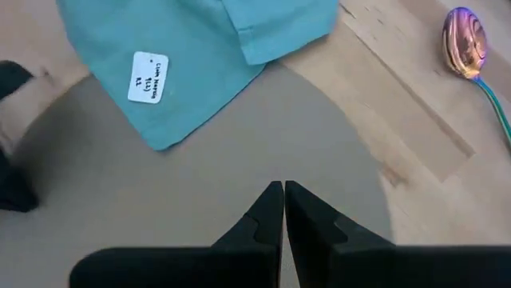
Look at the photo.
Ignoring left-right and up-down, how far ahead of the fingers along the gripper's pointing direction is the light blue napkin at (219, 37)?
Looks like 19.2 cm.

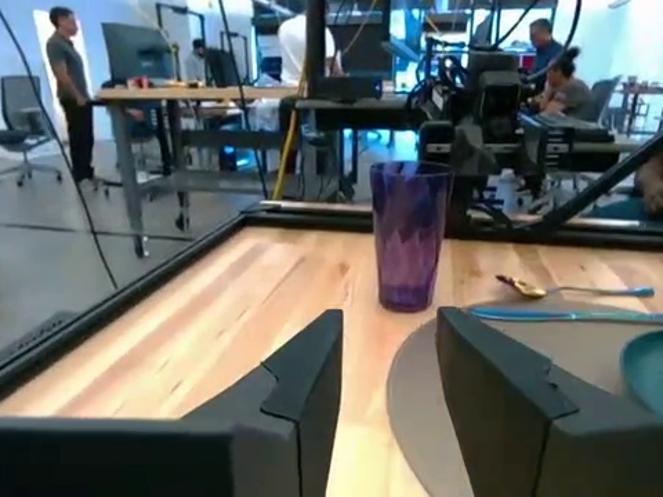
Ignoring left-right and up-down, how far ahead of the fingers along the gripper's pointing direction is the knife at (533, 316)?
Looks like 34.9 cm.

